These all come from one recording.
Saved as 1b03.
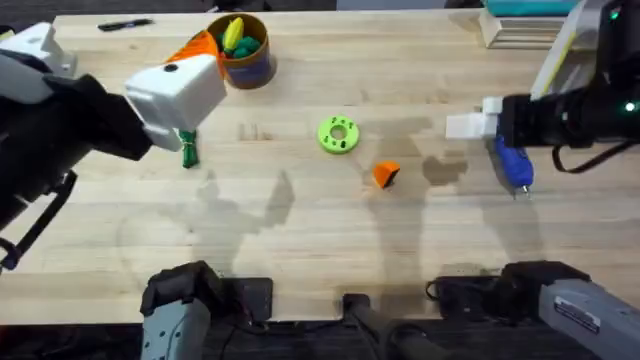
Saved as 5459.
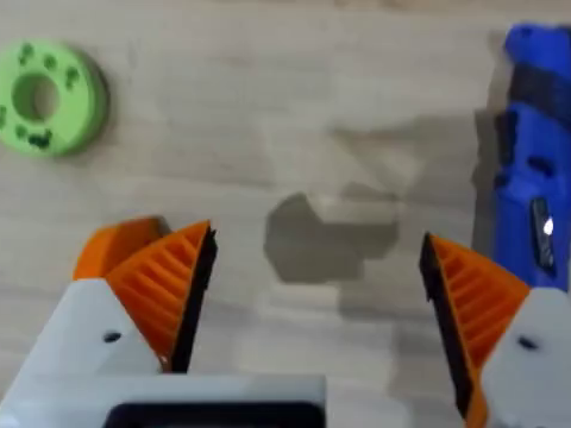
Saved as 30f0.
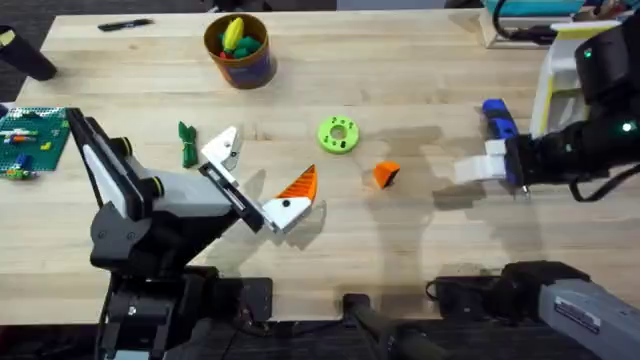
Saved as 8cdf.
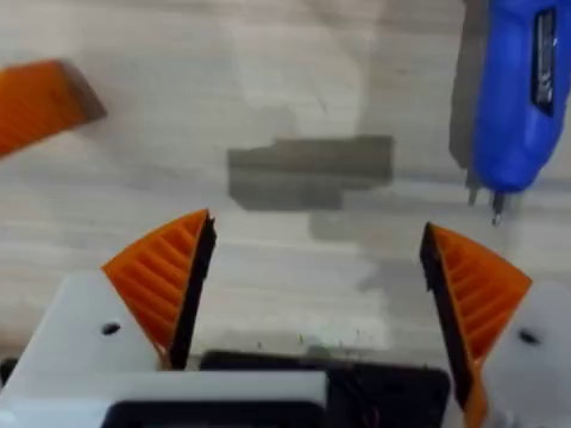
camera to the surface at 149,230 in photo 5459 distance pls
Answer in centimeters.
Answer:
around 32.9 centimeters
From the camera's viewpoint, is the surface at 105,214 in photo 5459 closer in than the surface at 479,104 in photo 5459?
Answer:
no
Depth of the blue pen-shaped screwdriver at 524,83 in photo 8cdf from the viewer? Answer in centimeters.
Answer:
around 21.8 centimeters
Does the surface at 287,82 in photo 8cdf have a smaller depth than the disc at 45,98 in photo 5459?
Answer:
yes
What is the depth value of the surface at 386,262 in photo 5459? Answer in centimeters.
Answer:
around 32.0 centimeters
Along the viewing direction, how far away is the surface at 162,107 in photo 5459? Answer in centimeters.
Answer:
around 33.7 centimeters
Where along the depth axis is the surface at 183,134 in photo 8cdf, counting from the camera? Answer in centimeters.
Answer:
around 29.0 centimeters
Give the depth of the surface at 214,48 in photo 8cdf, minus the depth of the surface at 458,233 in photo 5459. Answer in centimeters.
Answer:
-4.3 centimeters
